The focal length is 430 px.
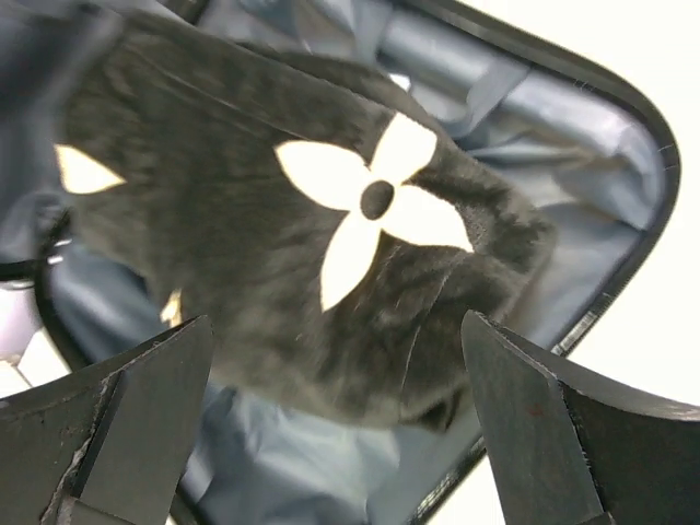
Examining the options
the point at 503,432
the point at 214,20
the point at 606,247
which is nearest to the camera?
the point at 503,432

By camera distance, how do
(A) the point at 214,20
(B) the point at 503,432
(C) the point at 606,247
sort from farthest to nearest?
(A) the point at 214,20, (C) the point at 606,247, (B) the point at 503,432

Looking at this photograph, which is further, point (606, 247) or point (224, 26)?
point (224, 26)

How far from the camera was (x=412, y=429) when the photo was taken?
35.5 centimetres

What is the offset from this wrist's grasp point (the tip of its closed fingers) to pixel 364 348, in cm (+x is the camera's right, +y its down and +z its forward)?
(1.4, 3.9, 15.6)

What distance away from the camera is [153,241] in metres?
0.353

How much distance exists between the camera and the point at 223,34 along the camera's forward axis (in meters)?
0.408

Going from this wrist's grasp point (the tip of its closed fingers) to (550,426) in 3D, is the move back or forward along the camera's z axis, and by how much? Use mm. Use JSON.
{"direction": "back", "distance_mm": 67}

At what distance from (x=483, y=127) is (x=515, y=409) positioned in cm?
29.3

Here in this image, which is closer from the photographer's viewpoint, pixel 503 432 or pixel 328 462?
pixel 503 432

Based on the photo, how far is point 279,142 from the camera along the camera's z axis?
29.6cm

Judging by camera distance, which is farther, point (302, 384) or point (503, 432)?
point (302, 384)

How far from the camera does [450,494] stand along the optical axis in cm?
25.1

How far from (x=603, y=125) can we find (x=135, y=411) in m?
0.305

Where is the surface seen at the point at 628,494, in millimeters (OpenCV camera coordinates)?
(40, 33, 62)

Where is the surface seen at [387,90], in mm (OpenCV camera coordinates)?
(24, -118, 290)

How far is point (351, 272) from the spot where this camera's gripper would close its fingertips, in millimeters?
151

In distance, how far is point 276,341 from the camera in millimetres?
314

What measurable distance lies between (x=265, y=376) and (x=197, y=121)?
0.638 feet

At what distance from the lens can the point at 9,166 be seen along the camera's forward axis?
1.332 ft

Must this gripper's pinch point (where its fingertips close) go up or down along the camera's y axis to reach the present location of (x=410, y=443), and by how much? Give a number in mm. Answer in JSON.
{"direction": "down", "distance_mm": 126}

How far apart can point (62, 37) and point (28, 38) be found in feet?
0.080

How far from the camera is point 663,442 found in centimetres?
5.2

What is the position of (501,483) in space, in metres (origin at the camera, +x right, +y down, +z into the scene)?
(0.039, 0.057, 0.111)

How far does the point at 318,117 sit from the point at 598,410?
10.20 inches

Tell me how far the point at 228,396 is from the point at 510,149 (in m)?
0.328

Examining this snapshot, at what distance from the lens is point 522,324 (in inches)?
11.56
